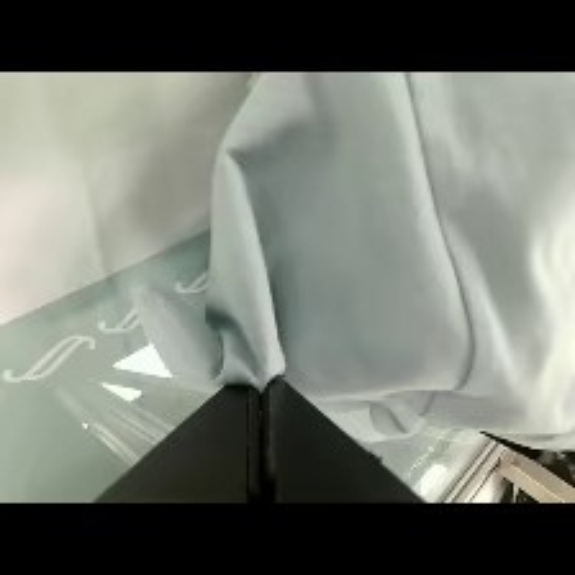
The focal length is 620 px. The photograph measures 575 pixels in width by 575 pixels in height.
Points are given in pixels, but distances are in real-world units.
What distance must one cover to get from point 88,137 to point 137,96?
0.023 metres

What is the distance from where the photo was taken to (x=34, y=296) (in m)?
0.192

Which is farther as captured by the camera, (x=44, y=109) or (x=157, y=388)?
(x=157, y=388)

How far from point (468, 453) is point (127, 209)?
42.8cm

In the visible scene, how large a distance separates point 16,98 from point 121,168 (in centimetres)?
4.0

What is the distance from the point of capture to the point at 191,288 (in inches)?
9.47

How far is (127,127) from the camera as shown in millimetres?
201

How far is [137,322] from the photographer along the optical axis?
225mm

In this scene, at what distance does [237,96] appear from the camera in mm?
233

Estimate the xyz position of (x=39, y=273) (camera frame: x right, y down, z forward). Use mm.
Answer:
(-71, -7, 191)

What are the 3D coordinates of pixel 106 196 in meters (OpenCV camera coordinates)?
(-0.053, -0.033, 0.202)

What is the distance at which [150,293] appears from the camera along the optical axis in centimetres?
22.6

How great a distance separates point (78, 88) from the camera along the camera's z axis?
0.606 feet

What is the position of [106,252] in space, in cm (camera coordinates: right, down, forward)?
(-5.4, -1.5, 20.7)

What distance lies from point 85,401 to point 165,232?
0.066 m

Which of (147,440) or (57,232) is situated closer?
(57,232)

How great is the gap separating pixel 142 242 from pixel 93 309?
29 millimetres

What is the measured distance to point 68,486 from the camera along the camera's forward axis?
21.9 cm

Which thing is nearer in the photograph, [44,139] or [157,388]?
[44,139]

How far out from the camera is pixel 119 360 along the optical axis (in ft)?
0.731
